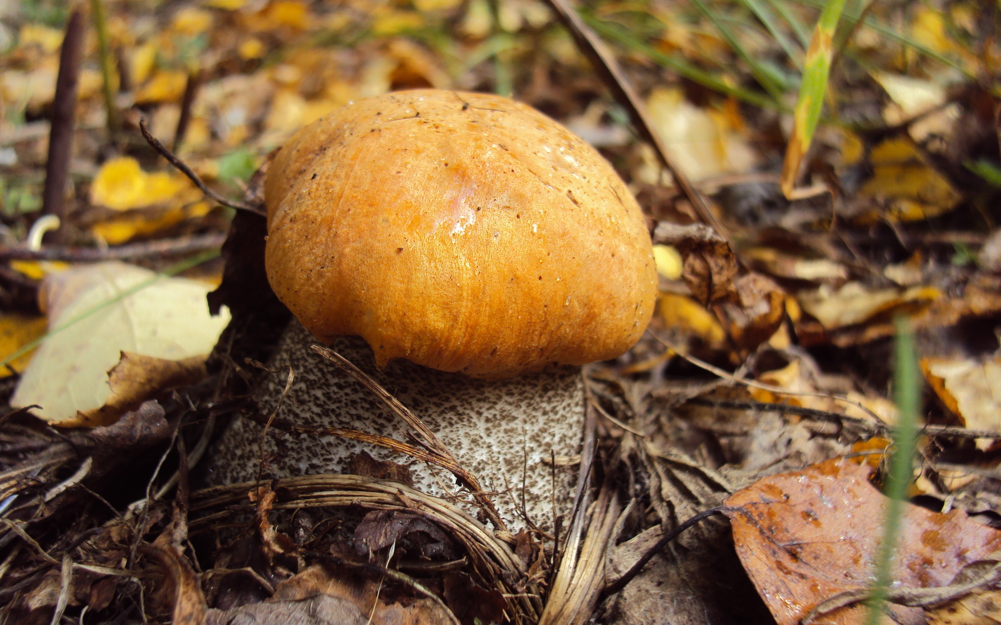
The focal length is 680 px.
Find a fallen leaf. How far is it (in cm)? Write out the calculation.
Location: (111, 332)
Opposite edges: (11, 398), (207, 284)
Size in the image = sqrt((207 - 11)^2 + (398 - 284)^2) = 227 px
Real size ≈ 5.1 cm
Distance from the camera = focal length * real size / size in the image = 680 * 5.1 / 227 = 15.3 cm
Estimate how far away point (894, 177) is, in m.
0.225
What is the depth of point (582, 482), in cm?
13.0
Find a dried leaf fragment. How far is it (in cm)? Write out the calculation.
Location: (138, 386)
Opposite edges: (54, 424), (200, 356)
Size in the image = sqrt((200 - 54)^2 + (424 - 356)^2) = 161 px
Real size ≈ 3.2 cm
Distance from the camera = focal length * real size / size in the image = 680 * 3.2 / 161 = 13.5 cm
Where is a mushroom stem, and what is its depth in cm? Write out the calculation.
Location: (442, 403)
Opposite edges: (234, 421), (576, 445)
Size in the image = sqrt((576 - 234)^2 + (445 - 421)^2) = 343 px
Real size ≈ 6.2 cm
Distance from the camera = focal length * real size / size in the image = 680 * 6.2 / 343 = 12.3 cm
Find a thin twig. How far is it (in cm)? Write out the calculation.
Location: (756, 382)
Opposite edges: (650, 334), (882, 420)
Size in the image = sqrt((882 - 650)^2 + (420 - 334)^2) = 247 px
Real size ≈ 5.4 cm
Distance from the camera = focal length * real size / size in the image = 680 * 5.4 / 247 = 14.9 cm
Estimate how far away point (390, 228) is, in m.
0.100
